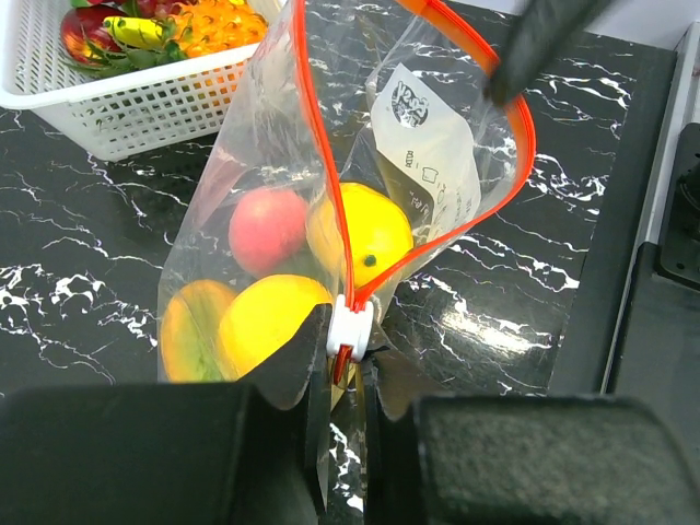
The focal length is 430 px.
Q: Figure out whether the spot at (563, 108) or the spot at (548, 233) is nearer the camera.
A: That would be the spot at (548, 233).
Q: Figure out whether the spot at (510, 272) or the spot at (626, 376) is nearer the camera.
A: That would be the spot at (626, 376).
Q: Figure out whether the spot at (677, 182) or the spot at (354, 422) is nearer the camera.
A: That would be the spot at (354, 422).
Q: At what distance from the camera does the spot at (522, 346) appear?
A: I'd say 32.2 cm.
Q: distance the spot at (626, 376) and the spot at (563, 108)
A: 29.8 cm or so.
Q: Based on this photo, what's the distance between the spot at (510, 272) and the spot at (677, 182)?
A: Close to 19.4 cm.
